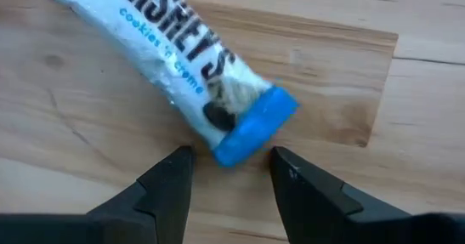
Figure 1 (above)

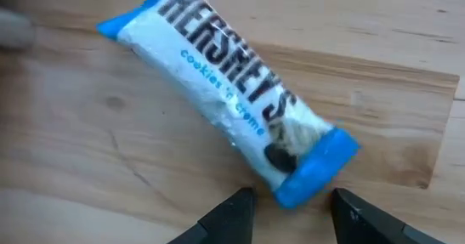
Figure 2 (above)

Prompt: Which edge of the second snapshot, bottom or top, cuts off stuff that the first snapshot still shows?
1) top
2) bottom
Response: 2

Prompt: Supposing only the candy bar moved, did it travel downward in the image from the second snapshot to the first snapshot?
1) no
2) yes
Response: 1

